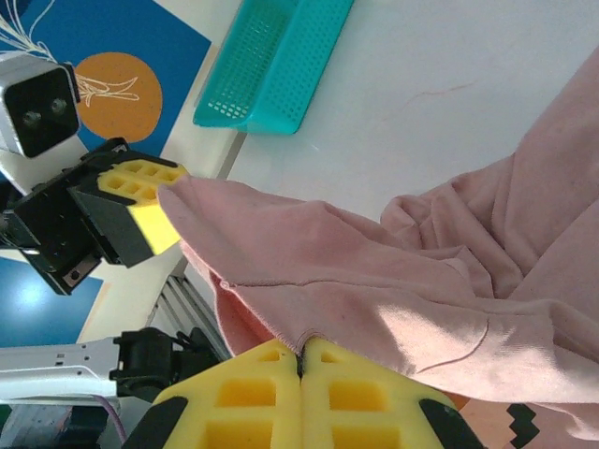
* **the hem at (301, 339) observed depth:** 8.7 cm
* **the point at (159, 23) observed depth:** 68.4 cm
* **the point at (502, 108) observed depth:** 35.9 cm
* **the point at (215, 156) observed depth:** 81.2 cm
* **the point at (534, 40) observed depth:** 35.8 cm
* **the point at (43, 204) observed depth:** 20.5 cm
